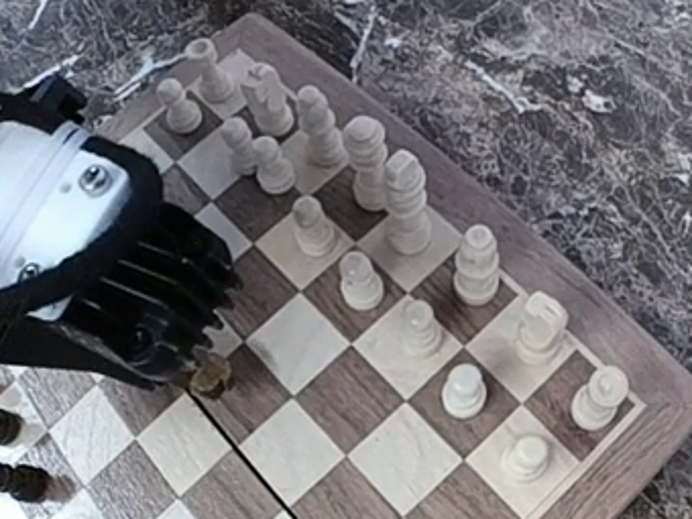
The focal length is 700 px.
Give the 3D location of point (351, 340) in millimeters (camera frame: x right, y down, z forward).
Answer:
(2, 31, 264)

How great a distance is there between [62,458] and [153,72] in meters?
0.221

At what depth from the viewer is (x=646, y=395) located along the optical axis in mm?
238

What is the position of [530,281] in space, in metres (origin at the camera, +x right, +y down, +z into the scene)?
(0.071, 0.008, 0.264)

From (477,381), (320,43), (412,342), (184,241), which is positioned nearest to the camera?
(184,241)

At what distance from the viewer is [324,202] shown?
0.293 metres

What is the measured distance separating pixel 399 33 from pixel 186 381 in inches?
8.46

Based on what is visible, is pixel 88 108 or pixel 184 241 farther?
pixel 88 108

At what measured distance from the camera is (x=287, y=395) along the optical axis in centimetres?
25.9

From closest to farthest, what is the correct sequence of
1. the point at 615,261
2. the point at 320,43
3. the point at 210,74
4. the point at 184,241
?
the point at 184,241 → the point at 615,261 → the point at 210,74 → the point at 320,43

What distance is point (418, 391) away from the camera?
25.2cm

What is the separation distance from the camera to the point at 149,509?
248mm

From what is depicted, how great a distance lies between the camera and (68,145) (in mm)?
154

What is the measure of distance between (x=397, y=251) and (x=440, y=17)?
156 millimetres

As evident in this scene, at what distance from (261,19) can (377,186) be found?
13.2 centimetres

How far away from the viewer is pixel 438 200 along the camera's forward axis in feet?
0.937

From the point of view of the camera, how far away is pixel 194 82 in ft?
1.094

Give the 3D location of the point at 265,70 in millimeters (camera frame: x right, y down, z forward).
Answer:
(-33, -78, 281)

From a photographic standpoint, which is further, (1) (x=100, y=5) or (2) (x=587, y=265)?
(1) (x=100, y=5)

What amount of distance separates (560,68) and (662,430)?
190mm

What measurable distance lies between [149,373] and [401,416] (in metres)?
0.129

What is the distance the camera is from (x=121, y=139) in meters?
0.327
